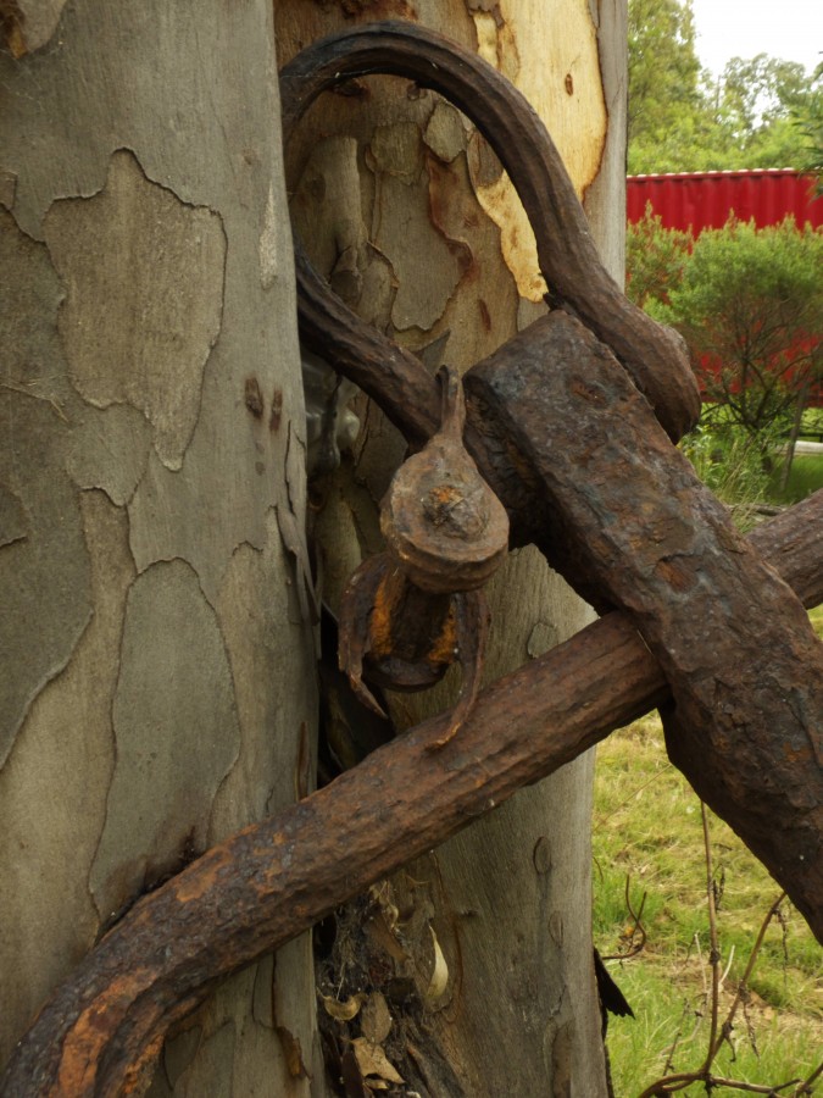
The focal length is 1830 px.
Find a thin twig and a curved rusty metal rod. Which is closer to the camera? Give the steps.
Thin twig: pixel (748, 972), depth ≈ 169.0 cm
Curved rusty metal rod: pixel (540, 209), depth ≈ 111.1 cm
Comparison: 111.1 < 169.0
Closer: curved rusty metal rod
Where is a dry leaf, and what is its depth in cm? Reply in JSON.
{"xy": [437, 974], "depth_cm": 126.2}
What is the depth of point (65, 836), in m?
0.969
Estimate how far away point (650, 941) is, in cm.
221.6
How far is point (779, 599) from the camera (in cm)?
104.3
